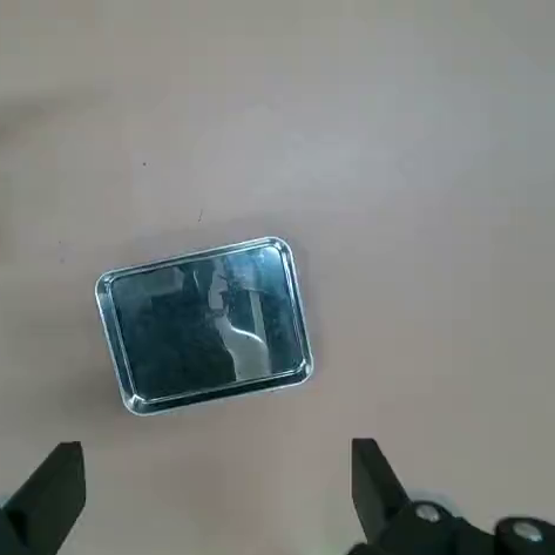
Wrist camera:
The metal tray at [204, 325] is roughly 10 inches across.
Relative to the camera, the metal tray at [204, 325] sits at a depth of 24 inches.
